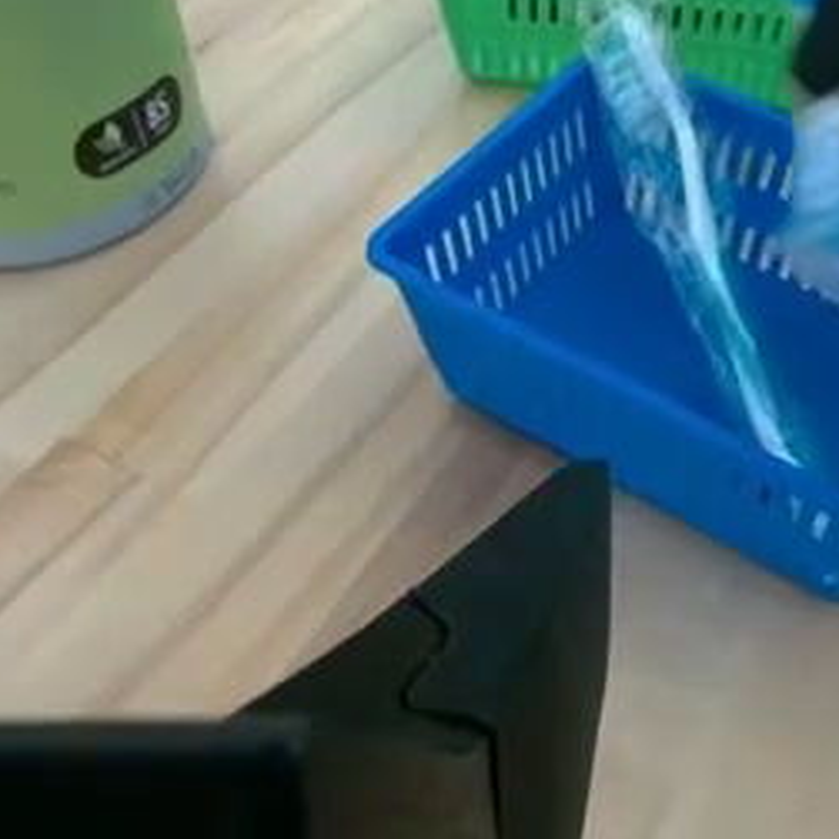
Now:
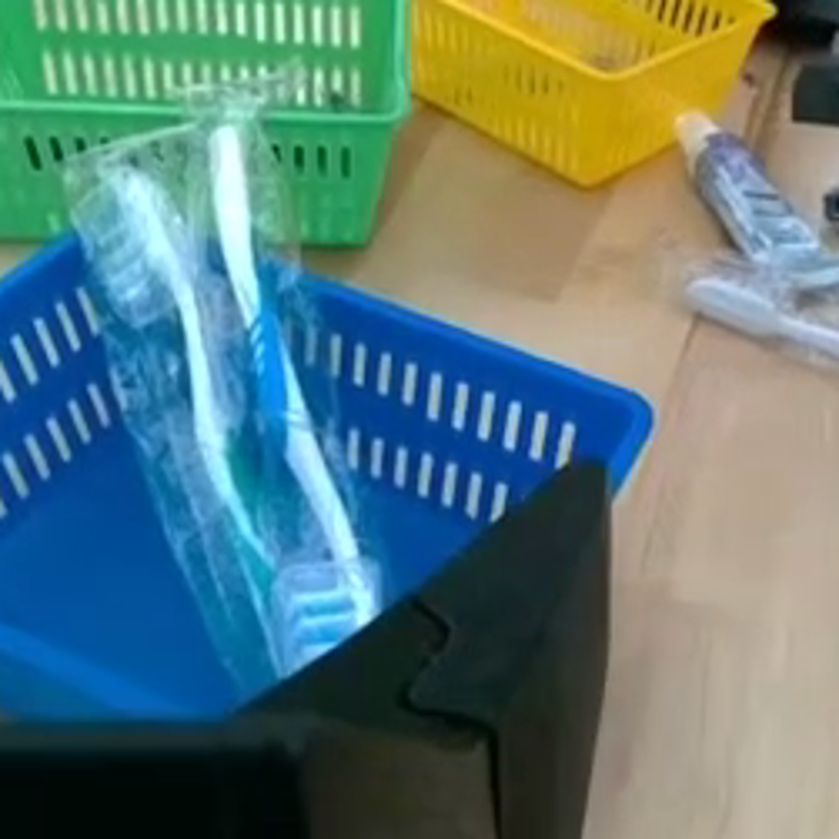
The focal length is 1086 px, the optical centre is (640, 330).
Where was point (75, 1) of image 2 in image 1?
out of view
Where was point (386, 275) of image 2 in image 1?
hidden
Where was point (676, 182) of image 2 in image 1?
out of view
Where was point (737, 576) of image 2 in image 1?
out of view
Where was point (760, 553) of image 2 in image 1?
out of view
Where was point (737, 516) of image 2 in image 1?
out of view
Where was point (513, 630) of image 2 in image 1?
on the gripper
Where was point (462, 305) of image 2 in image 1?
out of view
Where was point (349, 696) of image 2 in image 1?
on the gripper
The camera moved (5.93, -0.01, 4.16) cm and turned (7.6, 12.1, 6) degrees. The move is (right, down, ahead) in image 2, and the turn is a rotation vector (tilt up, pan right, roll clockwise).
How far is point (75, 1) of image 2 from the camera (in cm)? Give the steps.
Same point in image 1: out of view, so can't triangulate
Estimated depth ≈ 39.4 cm
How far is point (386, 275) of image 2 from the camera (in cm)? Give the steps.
Same point in image 1: hidden, so can't triangulate
Estimated depth ≈ 36.6 cm
